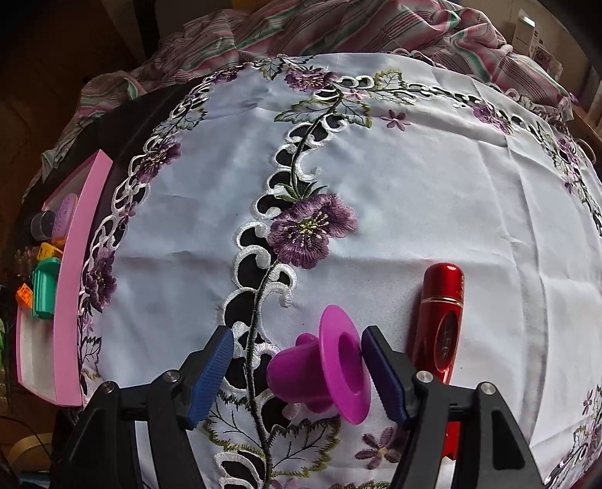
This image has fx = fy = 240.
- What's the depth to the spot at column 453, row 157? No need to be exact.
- 173 millimeters
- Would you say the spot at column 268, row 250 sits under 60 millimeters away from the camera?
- no
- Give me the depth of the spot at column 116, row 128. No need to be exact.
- 312 millimeters
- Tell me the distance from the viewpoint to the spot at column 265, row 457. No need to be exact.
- 95 millimeters
